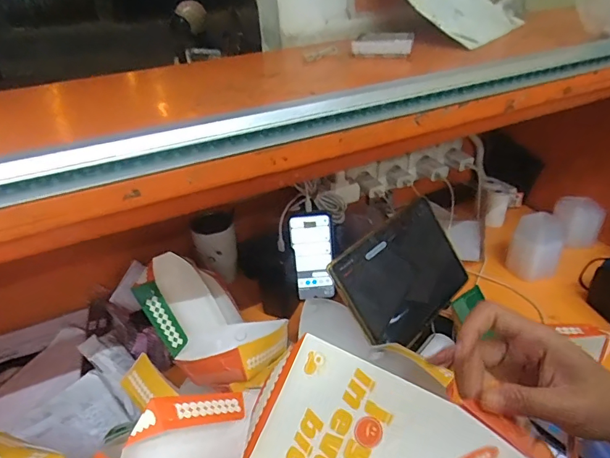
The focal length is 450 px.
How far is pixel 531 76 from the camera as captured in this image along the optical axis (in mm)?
552

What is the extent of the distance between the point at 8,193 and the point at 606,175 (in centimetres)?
119.0

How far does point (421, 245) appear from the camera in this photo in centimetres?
73.8

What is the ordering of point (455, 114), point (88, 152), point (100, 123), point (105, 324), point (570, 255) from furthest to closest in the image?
1. point (570, 255)
2. point (105, 324)
3. point (100, 123)
4. point (455, 114)
5. point (88, 152)

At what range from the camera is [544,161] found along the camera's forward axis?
1.039 metres

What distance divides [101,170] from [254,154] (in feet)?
0.414

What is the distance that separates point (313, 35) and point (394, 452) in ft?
2.659

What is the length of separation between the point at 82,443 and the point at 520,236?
77.2 centimetres

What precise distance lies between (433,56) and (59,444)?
2.620 ft

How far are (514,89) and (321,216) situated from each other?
0.366 meters

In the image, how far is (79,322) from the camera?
818 millimetres

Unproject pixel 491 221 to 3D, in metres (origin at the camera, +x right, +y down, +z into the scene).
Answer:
(0.420, -0.016, 0.998)

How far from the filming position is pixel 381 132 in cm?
46.0

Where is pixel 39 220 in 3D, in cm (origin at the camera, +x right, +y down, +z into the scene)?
(-20.2, -0.6, 34.6)

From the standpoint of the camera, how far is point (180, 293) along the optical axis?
632 millimetres

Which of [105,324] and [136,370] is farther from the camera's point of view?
[105,324]

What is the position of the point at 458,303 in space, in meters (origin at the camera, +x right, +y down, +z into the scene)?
(0.227, 0.110, 0.653)

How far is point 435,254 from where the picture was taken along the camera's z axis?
743 millimetres

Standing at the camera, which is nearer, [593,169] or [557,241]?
[557,241]

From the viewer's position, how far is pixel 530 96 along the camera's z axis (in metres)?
0.545

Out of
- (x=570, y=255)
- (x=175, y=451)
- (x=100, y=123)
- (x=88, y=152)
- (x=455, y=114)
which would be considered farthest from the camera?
(x=570, y=255)

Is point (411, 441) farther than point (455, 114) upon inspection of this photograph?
No

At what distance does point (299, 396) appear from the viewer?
0.288 metres
